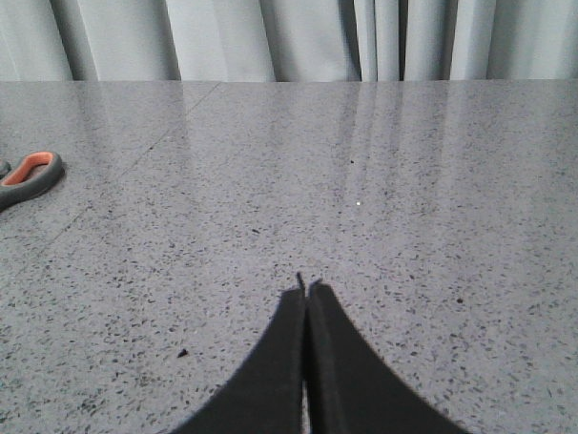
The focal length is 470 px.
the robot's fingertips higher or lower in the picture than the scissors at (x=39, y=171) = lower
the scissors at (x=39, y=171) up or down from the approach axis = down
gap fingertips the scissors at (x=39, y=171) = 34.6cm
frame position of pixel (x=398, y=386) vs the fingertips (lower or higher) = lower
